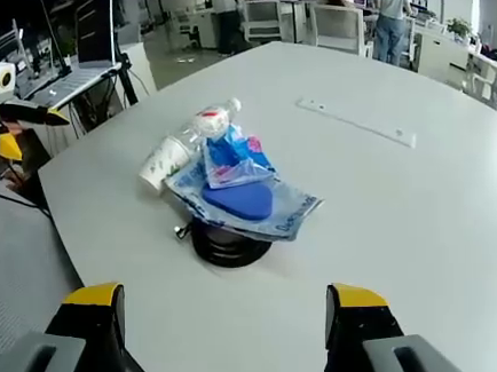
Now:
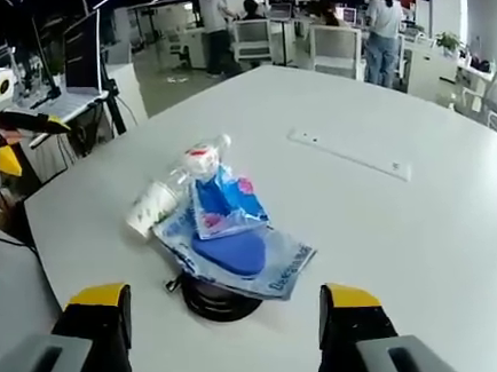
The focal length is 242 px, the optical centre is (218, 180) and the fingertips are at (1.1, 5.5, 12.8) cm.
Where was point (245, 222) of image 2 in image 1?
[253, 172]
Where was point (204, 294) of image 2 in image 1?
[214, 241]
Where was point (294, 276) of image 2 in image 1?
[300, 219]
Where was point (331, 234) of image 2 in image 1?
[336, 188]
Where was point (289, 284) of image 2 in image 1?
[294, 226]
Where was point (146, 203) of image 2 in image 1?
[158, 156]
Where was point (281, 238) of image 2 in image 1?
[288, 190]
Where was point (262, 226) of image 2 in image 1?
[270, 177]
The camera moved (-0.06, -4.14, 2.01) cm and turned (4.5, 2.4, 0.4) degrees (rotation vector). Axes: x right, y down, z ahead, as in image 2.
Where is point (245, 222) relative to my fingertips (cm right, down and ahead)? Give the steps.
Same point in image 1: (253, 172)
Lens distortion: small
Without the rotation = (253, 172) rotated by (-4.5, -2.4, -0.4) degrees = (243, 191)
Disparity in y = 191 - 222 = -31 px
Pixels from centre = 191 - 180 = 11 px
Depth = (focal length × move down - pixels from centre × move ahead) / disparity = (242 × (-4.14) - 11 × 2.01) / (-31) = (-1001.88 - 22.11) / (-31) = -1023.99 / (-31) = 33.0 cm
Right of the camera ≈ 3.8 cm
Down from the camera ≈ 5.9 cm
Offset = (right, down, depth) - fingertips = (3.8, 5.9, 33.0) - (1.1, 5.5, 12.8) = (2.7, 0.4, 20.2) cm
Between the fingers? no
